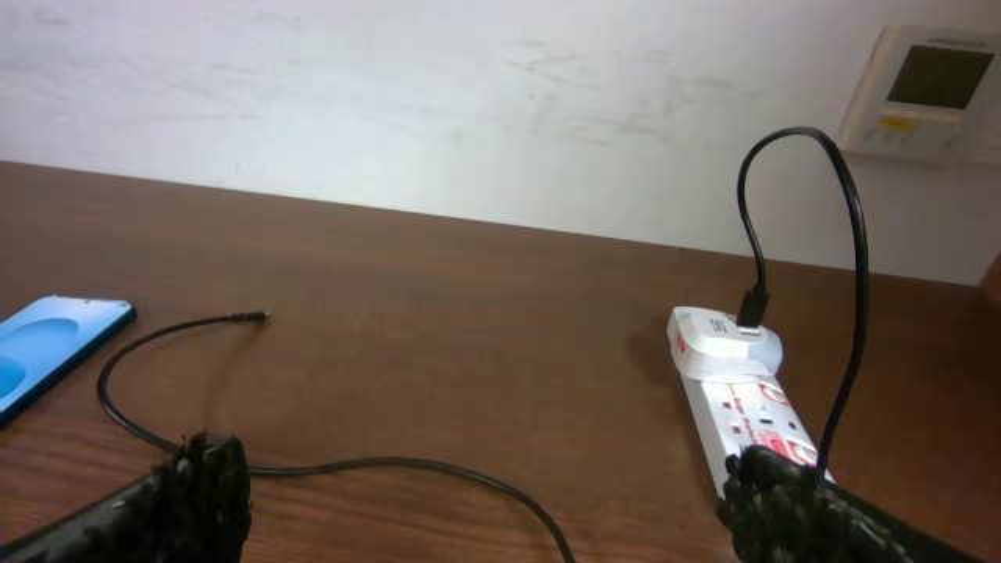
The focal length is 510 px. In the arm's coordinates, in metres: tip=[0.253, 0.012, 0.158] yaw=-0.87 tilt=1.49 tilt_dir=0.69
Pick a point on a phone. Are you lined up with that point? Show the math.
Phone: pixel (60, 327)
Where the gripper would land if lowered straight down: below the image
Error right in the image ≈ -0.301 m
Error up in the image ≈ 0.232 m
Image right, in the arm's axes = (cos(yaw), sin(yaw)) = (cos(-0.87), sin(-0.87)) = (0.645, -0.764)
Image up, in the arm's axes = (-sin(yaw), cos(yaw)) = (0.764, 0.645)
Move = error right × image right + error up × image up = -0.301 × (0.645, -0.764) + 0.232 × (0.764, 0.645) = (-0.017, 0.380) m
New position = tip + move = (0.253, 0.012) + (-0.017, 0.380) = (0.236, 0.392) m
Distance to move = √((-0.017)² + 0.380²) = 0.380 m
Lined up (within 0.02 m)? 0.380 ≥ 0.02, so no
